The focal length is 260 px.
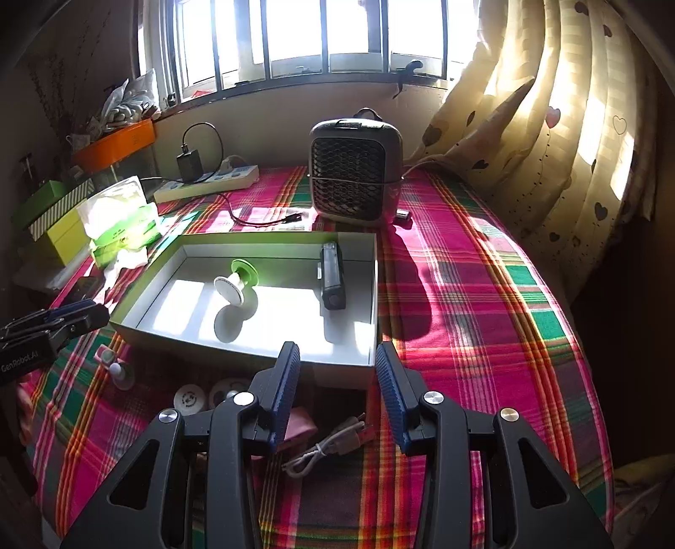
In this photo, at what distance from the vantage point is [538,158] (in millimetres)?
449

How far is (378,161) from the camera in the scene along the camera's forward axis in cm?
26.2

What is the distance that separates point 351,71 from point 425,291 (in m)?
0.545

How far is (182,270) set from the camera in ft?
0.929

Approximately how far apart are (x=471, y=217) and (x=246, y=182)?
41.5 cm

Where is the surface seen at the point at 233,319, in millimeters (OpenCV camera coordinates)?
(-94, 33, 225)

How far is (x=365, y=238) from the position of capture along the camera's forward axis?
25.7 centimetres

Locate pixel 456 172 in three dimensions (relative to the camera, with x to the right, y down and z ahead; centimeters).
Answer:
(26.3, -24.0, 48.4)

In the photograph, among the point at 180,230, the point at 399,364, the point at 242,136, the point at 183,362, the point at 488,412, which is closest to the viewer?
the point at 399,364

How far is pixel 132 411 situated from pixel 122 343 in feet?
0.288

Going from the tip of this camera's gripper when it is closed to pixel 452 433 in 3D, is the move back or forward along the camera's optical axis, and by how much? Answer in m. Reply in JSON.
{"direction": "back", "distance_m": 0.069}

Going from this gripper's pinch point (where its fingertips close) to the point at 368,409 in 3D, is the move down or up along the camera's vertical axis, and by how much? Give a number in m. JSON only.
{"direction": "down", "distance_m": 0.050}

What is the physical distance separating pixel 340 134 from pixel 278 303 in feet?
0.648

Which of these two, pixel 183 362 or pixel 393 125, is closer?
pixel 183 362

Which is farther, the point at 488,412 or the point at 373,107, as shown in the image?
the point at 373,107

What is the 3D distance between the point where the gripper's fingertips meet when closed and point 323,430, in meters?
0.067

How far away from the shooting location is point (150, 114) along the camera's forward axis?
18.45 inches

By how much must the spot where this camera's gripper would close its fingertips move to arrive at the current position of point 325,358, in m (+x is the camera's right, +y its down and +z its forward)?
(-0.009, 0.021, 0.063)

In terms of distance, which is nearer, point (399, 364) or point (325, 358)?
point (399, 364)

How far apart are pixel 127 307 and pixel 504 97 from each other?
0.715 metres

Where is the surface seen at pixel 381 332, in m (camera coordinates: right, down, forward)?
(0.038, 0.041, 0.211)

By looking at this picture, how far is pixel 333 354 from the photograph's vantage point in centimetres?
19.5

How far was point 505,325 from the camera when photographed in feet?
0.668

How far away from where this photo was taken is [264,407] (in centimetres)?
7.3

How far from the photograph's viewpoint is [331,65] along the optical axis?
0.449 m

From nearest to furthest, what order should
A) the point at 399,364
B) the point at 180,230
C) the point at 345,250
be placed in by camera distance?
1. the point at 399,364
2. the point at 345,250
3. the point at 180,230

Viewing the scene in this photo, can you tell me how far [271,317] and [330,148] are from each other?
20.2 cm
